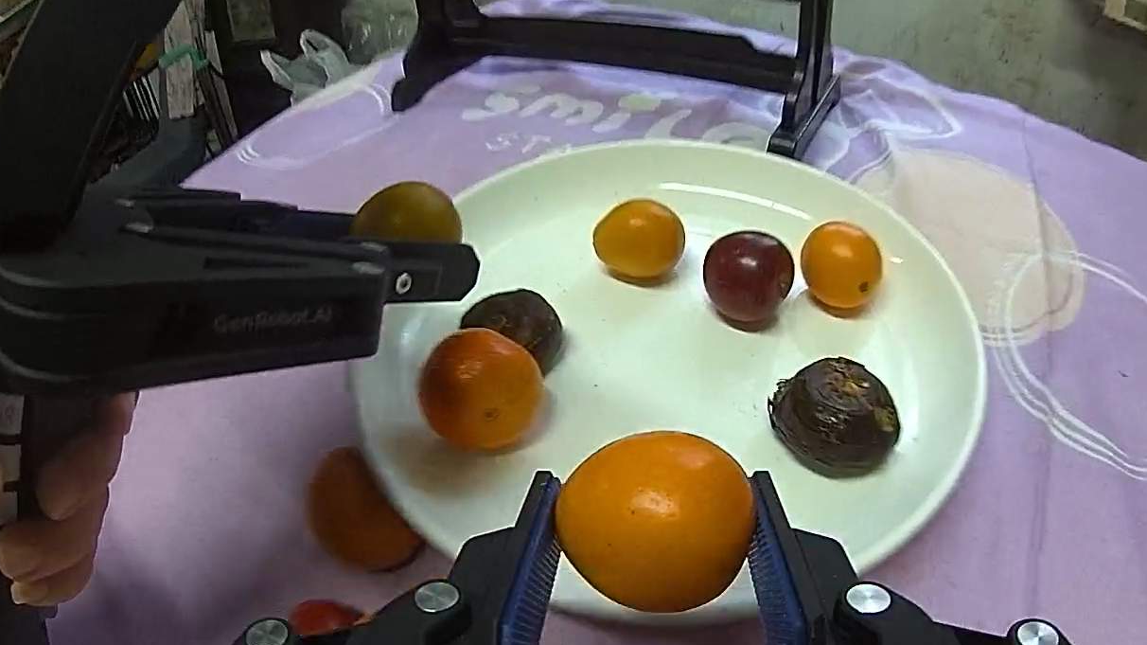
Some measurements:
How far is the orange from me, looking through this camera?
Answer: 183 mm.
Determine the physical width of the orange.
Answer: 43 mm.
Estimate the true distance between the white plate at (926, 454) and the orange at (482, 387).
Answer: 153 mm.
